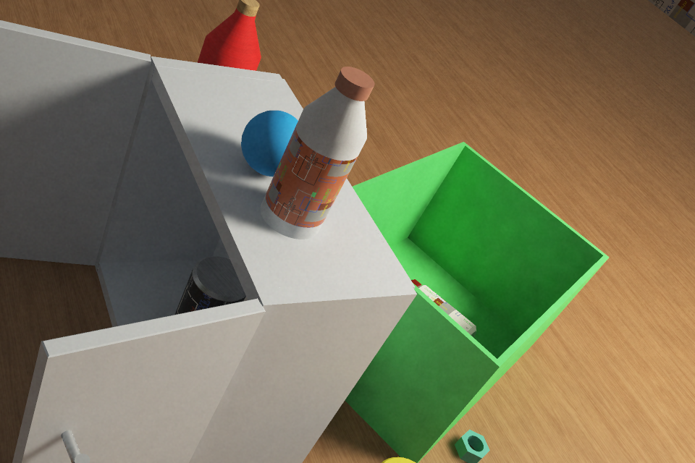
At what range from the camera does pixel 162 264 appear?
0.99 m

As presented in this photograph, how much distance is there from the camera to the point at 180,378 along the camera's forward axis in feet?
1.87

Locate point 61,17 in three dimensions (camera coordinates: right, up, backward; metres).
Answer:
(-0.560, 0.420, -1.392)

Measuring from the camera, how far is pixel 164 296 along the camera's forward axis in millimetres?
948

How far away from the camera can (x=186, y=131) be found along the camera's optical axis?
0.70 m

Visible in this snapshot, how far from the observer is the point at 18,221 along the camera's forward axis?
874 millimetres

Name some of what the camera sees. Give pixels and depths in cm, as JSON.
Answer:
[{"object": "ball", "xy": [267, 139], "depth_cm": 65.7}, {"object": "nut", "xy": [475, 443], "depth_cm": 99.5}]

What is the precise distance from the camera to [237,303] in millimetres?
558

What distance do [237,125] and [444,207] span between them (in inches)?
22.90

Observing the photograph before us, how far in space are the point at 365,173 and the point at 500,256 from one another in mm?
351

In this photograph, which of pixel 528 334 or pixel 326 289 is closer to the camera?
pixel 326 289

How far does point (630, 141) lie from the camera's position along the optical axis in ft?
7.26

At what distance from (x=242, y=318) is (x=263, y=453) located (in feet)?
0.89

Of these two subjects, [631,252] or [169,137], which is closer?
[169,137]

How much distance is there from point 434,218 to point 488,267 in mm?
129

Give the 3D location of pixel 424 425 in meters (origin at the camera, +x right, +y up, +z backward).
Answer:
(0.097, -0.244, -0.894)

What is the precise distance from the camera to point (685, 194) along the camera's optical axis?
206.6cm

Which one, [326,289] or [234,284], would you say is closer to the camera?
[326,289]
